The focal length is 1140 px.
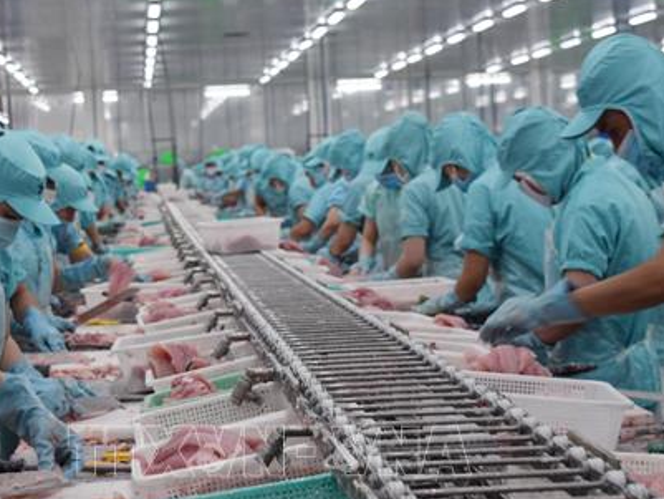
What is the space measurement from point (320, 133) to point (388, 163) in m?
18.2

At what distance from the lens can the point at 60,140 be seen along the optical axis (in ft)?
35.4

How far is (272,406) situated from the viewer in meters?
3.45

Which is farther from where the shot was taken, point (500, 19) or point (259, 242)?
point (500, 19)

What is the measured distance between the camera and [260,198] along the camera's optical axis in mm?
16150

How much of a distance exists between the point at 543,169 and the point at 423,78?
25.1m

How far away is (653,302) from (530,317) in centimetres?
49

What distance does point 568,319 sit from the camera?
4.28 m

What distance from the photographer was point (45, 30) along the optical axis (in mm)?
19350

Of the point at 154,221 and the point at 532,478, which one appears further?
the point at 154,221

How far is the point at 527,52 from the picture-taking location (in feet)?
86.5

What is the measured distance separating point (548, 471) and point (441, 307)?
405 centimetres

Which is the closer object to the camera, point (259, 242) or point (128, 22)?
point (259, 242)

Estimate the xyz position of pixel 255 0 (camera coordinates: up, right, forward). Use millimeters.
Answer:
(3856, -1182, 17580)

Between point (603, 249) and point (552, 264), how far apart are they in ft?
2.16

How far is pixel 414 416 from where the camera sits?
2.84 m

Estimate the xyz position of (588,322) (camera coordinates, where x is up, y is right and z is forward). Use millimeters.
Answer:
(-298, 1048, 4719)

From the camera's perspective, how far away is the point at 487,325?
4567mm

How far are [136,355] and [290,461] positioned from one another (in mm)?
1987

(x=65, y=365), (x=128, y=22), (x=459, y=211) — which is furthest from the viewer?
(x=128, y=22)

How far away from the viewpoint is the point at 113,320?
6625 millimetres

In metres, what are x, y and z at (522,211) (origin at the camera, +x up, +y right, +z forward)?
(0.20, 1.02, 6.16)

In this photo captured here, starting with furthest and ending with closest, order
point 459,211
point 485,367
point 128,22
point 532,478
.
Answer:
point 128,22, point 459,211, point 485,367, point 532,478
